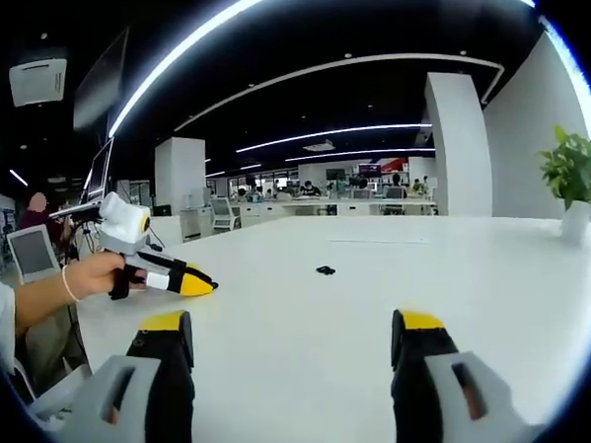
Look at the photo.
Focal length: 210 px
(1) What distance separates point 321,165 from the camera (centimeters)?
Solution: ~473.3 centimeters
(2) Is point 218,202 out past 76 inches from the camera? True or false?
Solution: true
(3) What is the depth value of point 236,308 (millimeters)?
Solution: ~236 millimeters
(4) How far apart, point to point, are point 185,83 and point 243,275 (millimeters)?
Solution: ~3473 millimeters
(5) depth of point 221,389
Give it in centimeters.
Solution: ~10.9 centimeters
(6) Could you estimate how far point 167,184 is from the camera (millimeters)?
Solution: ~4636 millimeters
